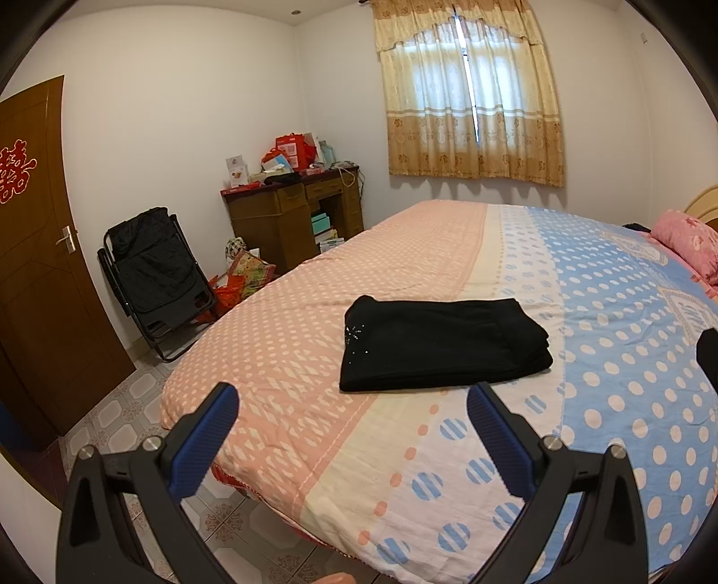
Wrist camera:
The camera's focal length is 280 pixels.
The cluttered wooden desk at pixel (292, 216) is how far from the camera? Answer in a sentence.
It's 1.77 meters away.
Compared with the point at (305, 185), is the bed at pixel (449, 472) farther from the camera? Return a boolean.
false
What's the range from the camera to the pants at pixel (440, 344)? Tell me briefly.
Roughly 0.31 meters from the viewpoint.
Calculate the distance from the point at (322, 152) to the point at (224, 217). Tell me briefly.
About 1.12 meters apart.
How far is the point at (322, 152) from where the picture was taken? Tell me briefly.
Approximately 2.28 meters.
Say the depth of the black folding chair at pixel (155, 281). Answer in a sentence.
That's 1.28 meters.
